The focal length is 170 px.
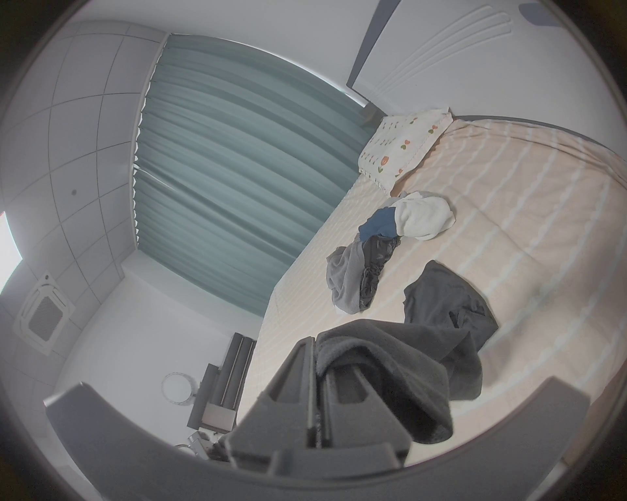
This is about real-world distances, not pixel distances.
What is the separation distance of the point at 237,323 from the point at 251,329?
10.39 inches

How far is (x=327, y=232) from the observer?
121.9cm

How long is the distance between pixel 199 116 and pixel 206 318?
282.8cm

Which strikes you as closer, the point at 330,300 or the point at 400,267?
the point at 400,267

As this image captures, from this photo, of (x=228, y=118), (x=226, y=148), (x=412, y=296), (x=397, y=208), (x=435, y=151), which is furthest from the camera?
(x=226, y=148)

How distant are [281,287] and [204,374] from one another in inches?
75.02

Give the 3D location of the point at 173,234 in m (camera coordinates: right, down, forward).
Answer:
(-2.040, -0.240, 2.031)

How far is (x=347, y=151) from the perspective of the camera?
4.488ft

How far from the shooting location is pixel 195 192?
1.650 m

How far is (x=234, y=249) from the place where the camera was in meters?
2.094

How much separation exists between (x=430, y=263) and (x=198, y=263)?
2.850 m

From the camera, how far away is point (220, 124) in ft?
4.053

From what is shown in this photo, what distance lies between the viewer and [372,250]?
1.671 ft

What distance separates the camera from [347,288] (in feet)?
1.623

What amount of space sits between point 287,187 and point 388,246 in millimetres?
1331

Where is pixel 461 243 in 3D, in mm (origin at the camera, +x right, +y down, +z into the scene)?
(333, -17, 303)

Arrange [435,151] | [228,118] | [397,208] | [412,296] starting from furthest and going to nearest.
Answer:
[228,118], [435,151], [397,208], [412,296]

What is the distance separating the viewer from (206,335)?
2438mm

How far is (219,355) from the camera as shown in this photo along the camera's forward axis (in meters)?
2.358

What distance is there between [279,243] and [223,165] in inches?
41.11

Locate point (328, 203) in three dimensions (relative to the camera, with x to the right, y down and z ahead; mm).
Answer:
(154, -478, 1658)

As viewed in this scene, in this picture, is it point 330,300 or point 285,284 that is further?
point 285,284

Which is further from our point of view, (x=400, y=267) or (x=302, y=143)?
(x=302, y=143)
